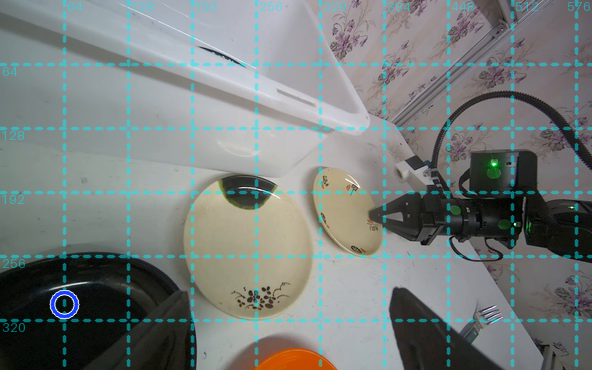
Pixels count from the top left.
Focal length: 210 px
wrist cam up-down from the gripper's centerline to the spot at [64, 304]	down 44 millimetres
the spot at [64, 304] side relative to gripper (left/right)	left
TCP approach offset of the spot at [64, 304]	31 millimetres
